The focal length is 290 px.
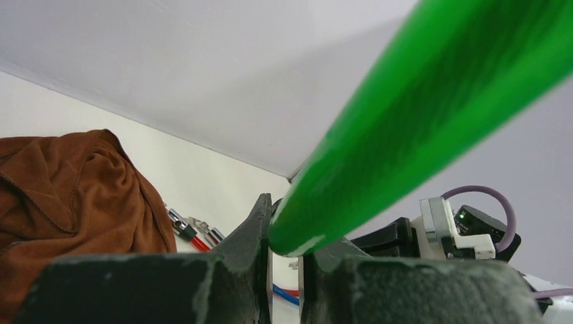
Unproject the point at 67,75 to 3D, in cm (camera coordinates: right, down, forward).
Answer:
(-41.7, -16.4, 53.8)

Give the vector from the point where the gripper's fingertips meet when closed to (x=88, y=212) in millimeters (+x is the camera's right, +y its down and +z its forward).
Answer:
(-258, 46, 222)

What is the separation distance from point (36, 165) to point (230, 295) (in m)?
0.43

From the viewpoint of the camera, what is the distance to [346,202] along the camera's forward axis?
69mm

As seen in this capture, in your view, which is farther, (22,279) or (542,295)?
(542,295)

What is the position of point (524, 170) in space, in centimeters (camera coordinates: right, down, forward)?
(59.8, 1.9, 74.0)

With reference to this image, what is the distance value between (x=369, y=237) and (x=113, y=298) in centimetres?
34.9

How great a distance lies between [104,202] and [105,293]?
1.467 feet

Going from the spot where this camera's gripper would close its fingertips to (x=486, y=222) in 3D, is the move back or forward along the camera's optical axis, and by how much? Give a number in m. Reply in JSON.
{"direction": "forward", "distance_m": 0.177}

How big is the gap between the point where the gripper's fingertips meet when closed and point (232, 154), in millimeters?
765

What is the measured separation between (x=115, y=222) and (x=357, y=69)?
0.78 meters

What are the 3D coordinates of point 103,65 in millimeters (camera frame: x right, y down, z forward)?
(-361, -189, 557)

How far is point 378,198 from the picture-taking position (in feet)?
0.22

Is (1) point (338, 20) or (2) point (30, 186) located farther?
(1) point (338, 20)

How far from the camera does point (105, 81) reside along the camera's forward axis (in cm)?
57.9

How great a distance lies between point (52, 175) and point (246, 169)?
1.781ft

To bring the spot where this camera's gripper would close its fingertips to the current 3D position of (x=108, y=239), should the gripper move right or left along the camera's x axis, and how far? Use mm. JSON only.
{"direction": "left", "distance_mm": 218}

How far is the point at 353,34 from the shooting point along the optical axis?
810 millimetres

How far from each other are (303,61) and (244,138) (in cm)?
27.7

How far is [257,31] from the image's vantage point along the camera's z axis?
66.4 centimetres

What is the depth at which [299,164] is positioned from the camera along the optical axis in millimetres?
1104

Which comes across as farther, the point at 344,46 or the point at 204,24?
the point at 344,46

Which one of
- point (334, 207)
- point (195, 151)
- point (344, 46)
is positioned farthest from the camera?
point (344, 46)

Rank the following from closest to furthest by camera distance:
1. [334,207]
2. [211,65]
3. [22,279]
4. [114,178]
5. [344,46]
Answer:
[334,207], [22,279], [114,178], [211,65], [344,46]

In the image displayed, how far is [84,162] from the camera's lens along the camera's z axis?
16.10 inches

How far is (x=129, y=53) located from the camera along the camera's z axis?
0.57m

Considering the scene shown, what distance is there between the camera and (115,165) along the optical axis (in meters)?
0.45
